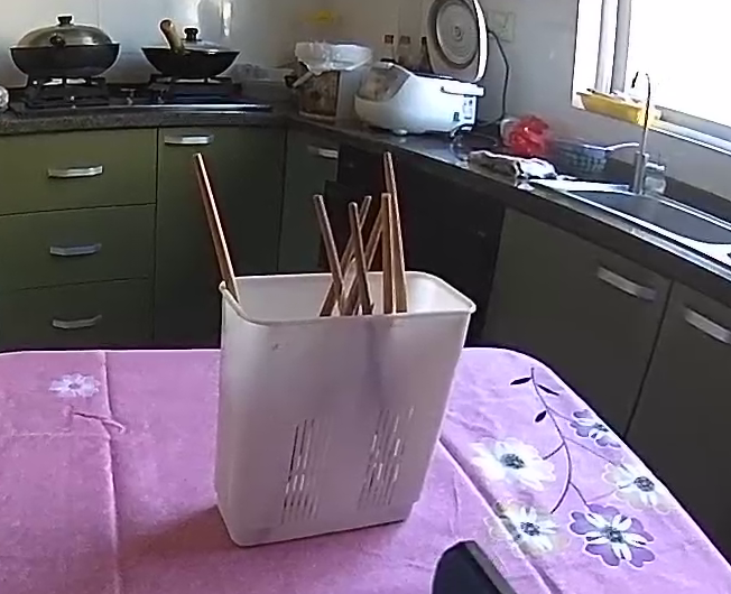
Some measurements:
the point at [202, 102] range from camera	1.93 m.
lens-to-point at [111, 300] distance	1.89 m.
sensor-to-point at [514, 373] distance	0.71 m.
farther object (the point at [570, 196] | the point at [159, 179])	The point at [159, 179].
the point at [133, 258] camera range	1.87 m.
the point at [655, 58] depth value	1.71 m.
